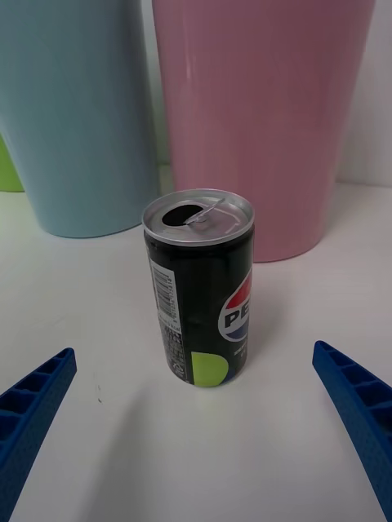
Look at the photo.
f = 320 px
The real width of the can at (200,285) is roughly 48 millimetres.
